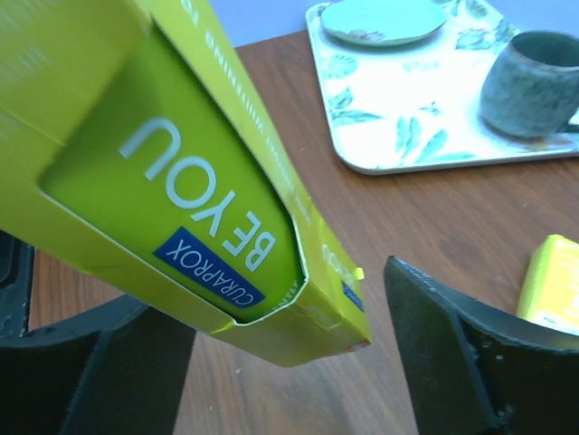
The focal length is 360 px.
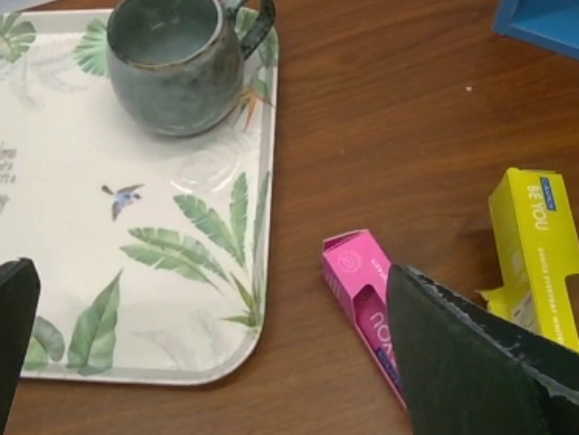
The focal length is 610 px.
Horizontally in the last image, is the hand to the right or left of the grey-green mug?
right
